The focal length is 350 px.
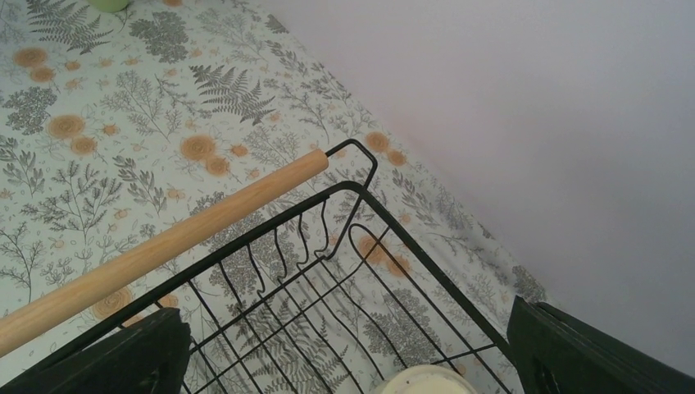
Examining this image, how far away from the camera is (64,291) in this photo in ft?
0.65

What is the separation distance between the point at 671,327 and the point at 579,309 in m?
0.10

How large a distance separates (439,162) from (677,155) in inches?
10.59

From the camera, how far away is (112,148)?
1.532 ft

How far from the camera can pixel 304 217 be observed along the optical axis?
0.47m

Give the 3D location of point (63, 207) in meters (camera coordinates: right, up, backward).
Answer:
(-0.343, -0.009, -0.418)

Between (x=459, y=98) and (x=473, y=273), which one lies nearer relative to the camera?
(x=459, y=98)

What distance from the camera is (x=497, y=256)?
1.643ft

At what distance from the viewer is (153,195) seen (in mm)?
446

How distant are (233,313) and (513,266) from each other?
0.38 metres

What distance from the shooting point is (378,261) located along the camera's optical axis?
46.2cm

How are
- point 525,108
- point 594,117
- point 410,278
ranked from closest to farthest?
point 594,117 → point 525,108 → point 410,278

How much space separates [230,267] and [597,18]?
44.2 cm

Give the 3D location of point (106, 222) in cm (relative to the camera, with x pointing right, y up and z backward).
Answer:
(-29.1, -2.7, -41.8)

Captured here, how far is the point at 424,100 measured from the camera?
487 millimetres

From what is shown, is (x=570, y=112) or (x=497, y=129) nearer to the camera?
(x=570, y=112)

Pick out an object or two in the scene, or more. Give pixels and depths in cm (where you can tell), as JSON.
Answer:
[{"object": "rack", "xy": [270, 222], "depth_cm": 29.8}, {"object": "tall cream cup", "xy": [426, 381]}]

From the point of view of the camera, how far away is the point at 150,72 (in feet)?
1.77
